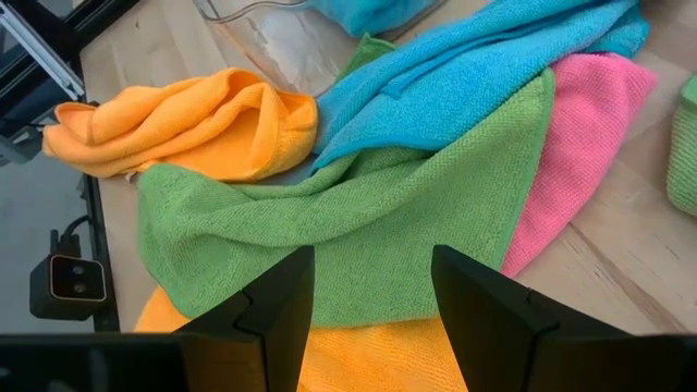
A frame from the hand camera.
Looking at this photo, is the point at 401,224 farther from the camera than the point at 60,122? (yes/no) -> No
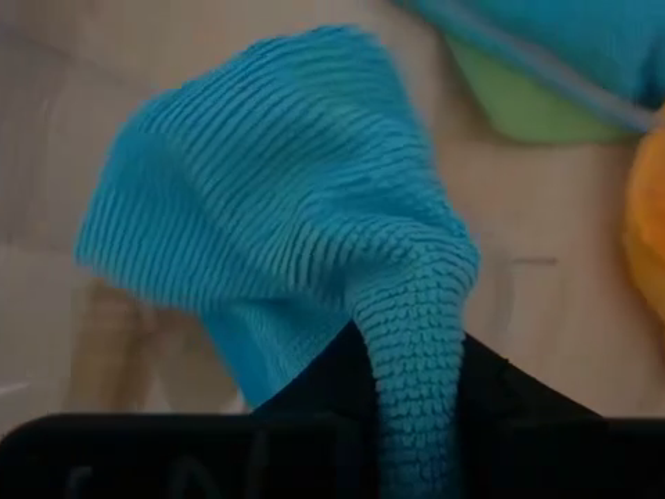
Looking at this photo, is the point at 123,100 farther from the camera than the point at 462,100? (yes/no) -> No
